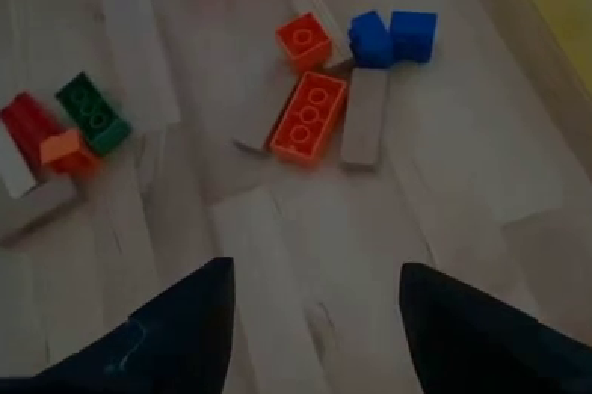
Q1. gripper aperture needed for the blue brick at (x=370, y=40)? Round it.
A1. 3cm

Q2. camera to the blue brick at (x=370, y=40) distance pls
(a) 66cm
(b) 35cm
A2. (b) 35cm

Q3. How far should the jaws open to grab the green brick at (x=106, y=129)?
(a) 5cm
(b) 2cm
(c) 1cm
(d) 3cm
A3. (d) 3cm

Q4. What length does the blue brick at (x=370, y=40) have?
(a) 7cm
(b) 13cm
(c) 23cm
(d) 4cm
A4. (d) 4cm

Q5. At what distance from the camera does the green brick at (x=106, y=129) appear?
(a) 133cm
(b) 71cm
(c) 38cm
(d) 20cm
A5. (c) 38cm

